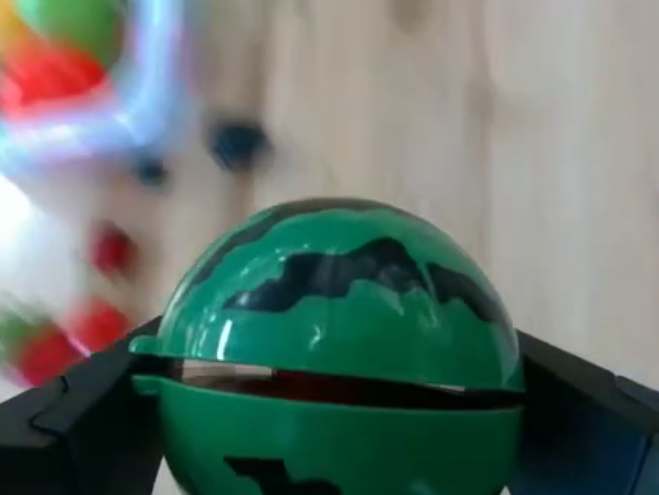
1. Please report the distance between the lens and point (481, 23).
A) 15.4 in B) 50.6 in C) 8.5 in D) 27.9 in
C)
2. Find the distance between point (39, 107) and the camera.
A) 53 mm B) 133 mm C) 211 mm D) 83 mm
C)
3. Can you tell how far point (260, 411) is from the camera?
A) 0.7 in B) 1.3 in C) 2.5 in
C)
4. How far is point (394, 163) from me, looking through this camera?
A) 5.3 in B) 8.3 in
B)
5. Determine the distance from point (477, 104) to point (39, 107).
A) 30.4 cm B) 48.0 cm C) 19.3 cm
C)
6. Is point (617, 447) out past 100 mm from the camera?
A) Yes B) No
B)
